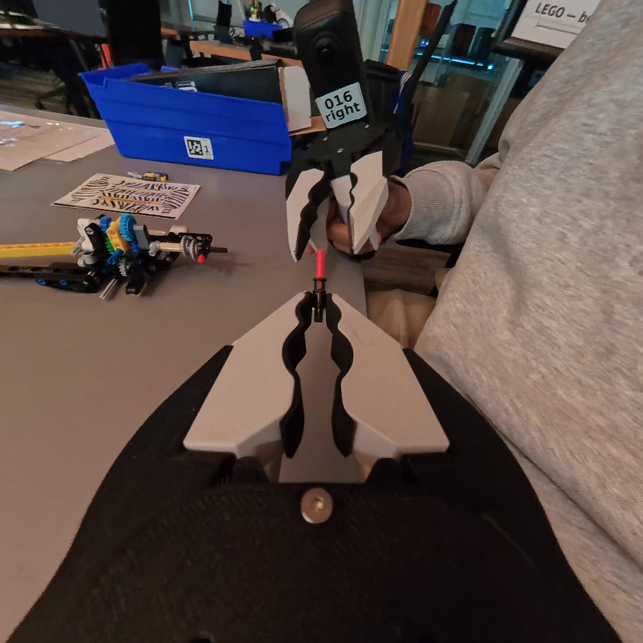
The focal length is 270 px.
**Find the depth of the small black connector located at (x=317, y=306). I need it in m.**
0.142 m or so.

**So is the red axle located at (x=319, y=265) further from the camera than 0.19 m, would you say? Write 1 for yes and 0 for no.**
0

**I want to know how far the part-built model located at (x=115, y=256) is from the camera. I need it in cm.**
21.8 cm from the camera.

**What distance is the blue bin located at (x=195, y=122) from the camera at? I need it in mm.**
Depth: 412 mm.

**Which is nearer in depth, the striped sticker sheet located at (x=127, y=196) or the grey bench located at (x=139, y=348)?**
The grey bench sits closer.

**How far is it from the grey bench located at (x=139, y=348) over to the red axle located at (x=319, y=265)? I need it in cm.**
Close to 16.1 cm.

